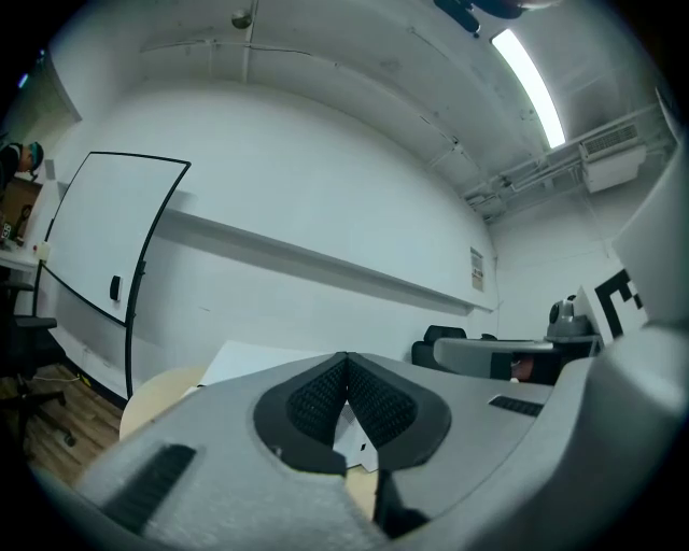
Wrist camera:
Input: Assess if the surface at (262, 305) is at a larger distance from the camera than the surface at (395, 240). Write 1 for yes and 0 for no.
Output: 0
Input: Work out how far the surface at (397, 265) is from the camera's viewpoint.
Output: About 115.8 centimetres.
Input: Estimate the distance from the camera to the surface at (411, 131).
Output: The camera is 130.2 centimetres from the surface at (411, 131).
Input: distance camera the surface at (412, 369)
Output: 7.7 centimetres or so.
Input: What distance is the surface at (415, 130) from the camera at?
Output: I'd estimate 128.0 centimetres.
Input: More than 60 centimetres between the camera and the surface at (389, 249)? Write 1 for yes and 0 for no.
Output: 1
